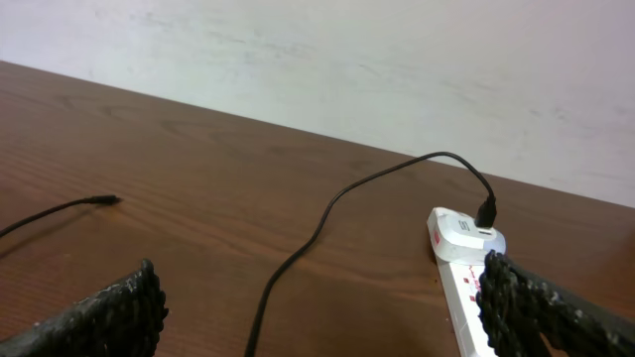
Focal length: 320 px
depth to the point at (615, 70) (mm) = 499
the point at (308, 140) observed depth (mm) = 579
camera-to-point at (546, 255) distance (mm) = 395
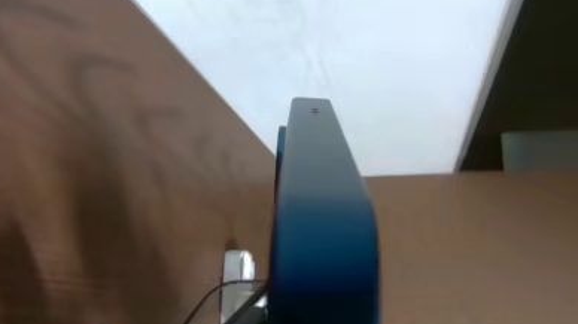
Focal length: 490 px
depth to the point at (48, 147) (mm) = 351
the point at (359, 79) observed depth (mm) = 625
camera-to-point at (444, 6) distance (mm) = 466
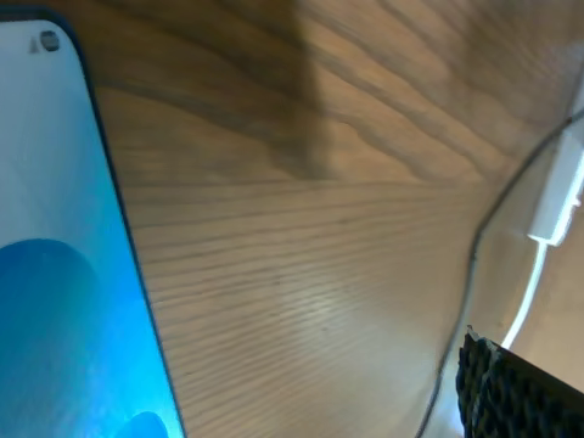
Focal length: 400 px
depth to the point at (298, 399) (mm) = 176
the point at (117, 66) observed depth (mm) = 78
camera-to-point at (511, 235) distance (mm) = 382
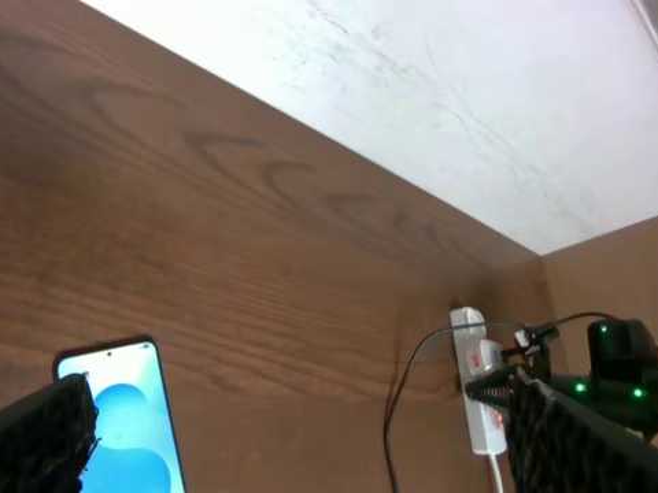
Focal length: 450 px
depth to the point at (248, 463) (mm) = 382
the point at (381, 430) observed depth (mm) = 510
camera-to-point at (69, 325) distance (mm) = 318
